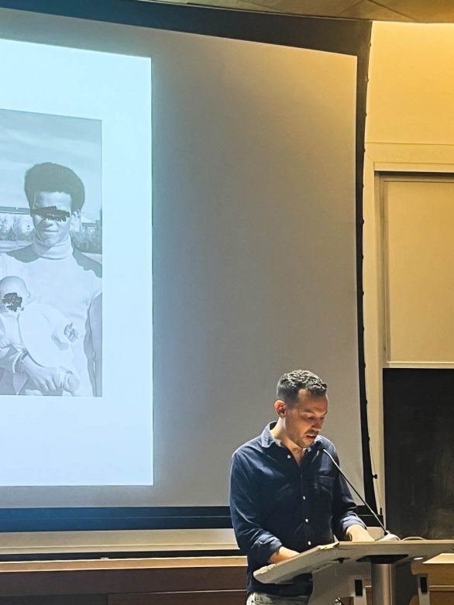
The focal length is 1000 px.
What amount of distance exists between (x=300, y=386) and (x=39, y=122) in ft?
8.78

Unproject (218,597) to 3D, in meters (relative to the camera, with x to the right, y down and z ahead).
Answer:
(-0.05, 1.54, 5.21)

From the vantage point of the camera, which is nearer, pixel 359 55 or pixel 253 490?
pixel 253 490

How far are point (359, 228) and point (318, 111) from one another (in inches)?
29.0

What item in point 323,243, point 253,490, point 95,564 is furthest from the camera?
point 323,243

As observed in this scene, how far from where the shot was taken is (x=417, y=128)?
6.25 meters

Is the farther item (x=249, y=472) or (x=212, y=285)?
(x=212, y=285)

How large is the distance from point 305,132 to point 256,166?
1.29 ft

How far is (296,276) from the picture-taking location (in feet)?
19.1

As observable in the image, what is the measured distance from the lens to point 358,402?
5.84 metres

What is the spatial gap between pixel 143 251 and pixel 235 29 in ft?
4.75

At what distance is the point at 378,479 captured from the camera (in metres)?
5.90

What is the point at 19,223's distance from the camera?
523 cm

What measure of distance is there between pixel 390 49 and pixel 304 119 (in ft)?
2.54

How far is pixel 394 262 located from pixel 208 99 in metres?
1.50

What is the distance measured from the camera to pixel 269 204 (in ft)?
19.1

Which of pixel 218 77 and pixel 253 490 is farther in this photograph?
pixel 218 77

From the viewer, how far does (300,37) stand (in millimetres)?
6023

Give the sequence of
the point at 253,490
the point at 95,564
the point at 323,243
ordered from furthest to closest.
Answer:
the point at 323,243 → the point at 95,564 → the point at 253,490

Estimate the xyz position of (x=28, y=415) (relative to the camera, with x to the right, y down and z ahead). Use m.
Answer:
(-1.01, 0.57, 5.04)

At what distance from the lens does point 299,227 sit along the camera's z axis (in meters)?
5.87

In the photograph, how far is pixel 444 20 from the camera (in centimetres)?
622

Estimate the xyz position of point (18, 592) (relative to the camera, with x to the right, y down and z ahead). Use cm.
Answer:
(-101, 141, 478)
